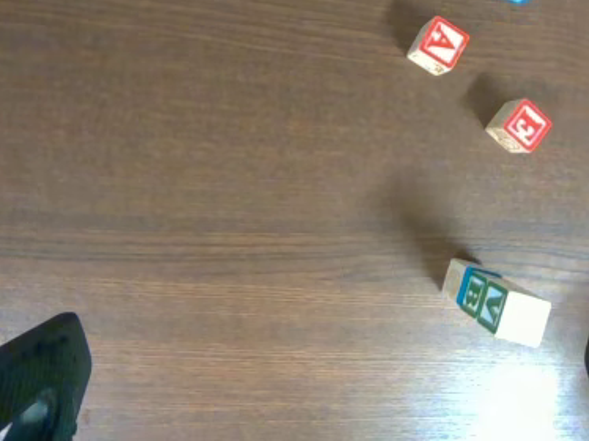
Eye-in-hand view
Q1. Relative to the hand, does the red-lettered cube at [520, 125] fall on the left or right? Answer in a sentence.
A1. Compared with the jaws, the red-lettered cube at [520, 125] is off to the right.

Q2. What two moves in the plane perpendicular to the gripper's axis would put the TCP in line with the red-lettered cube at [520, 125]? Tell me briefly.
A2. Go 13.4 cm right and 7.4 cm down.

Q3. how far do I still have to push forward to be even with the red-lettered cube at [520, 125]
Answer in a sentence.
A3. For the fingertips to be even with the red-lettered cube at [520, 125], the arm must advance 28.5 cm.

